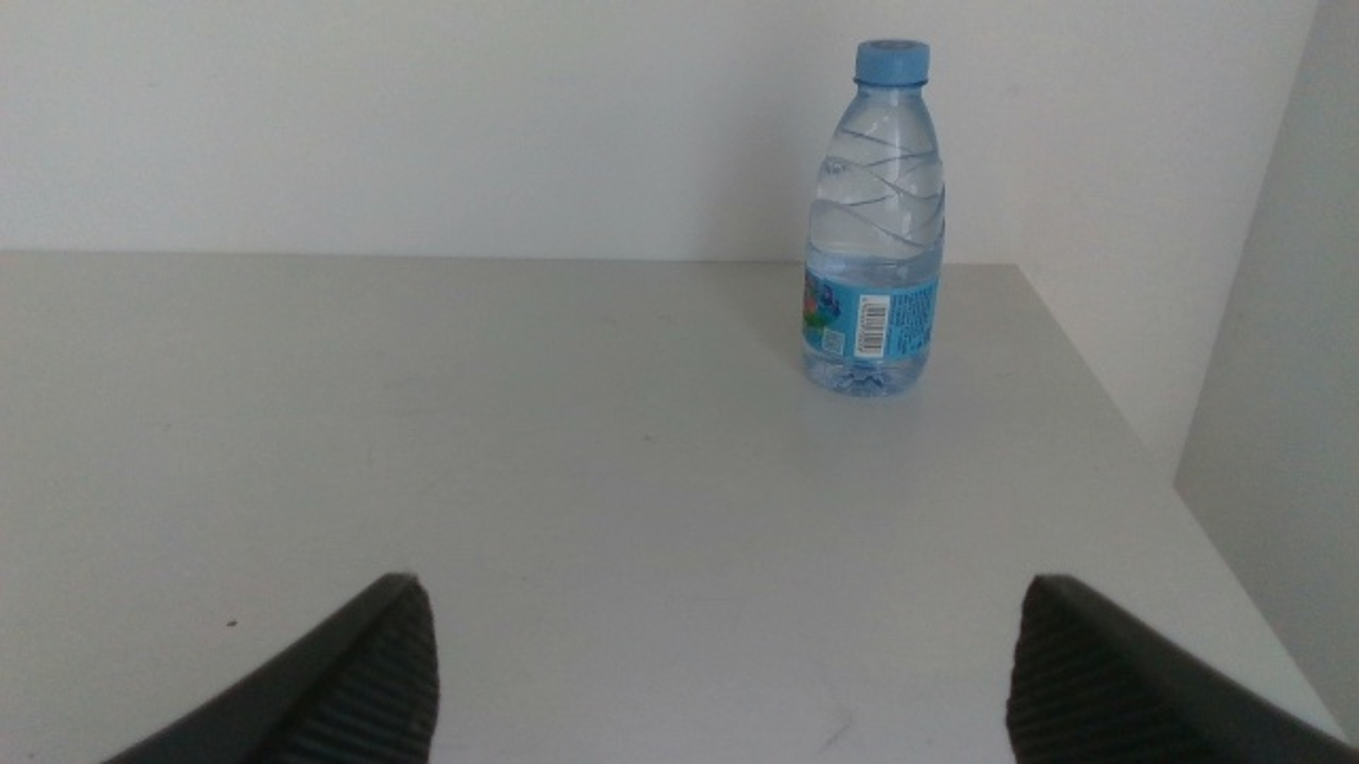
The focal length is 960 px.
Q1. In the displayed image, does the blue cap at (895, 60) lie down or up relative to the bottle?
A1. Up

Q2. From this view, does the bottle appear narrower than 3 cm? Reply YES or NO.
A2. NO

Q3. Which horizontal direction must the blue cap at (895, 60) itself travel to be centred in the picture?
A3. Left

